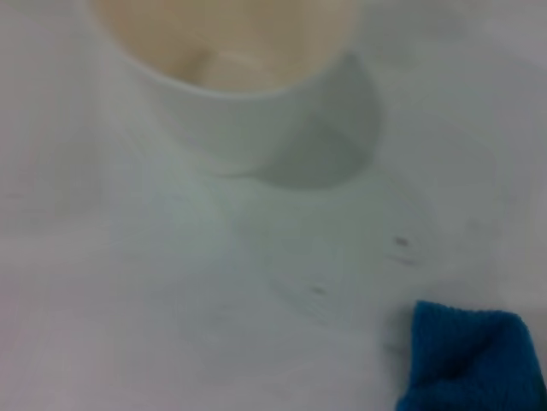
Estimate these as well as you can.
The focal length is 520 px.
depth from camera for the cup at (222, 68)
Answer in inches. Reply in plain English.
It's about 9.2 inches away.
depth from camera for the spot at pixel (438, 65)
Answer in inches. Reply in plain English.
It's about 9.7 inches away.
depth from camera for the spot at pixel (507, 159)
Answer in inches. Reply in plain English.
It's about 9.3 inches away.
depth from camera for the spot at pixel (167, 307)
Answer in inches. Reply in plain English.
It's about 7.9 inches away.
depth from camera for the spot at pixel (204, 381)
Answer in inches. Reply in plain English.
It's about 7.7 inches away.
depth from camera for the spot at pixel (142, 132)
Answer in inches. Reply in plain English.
It's about 8.7 inches away.
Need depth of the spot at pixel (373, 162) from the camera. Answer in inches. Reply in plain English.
Its depth is about 9.0 inches.
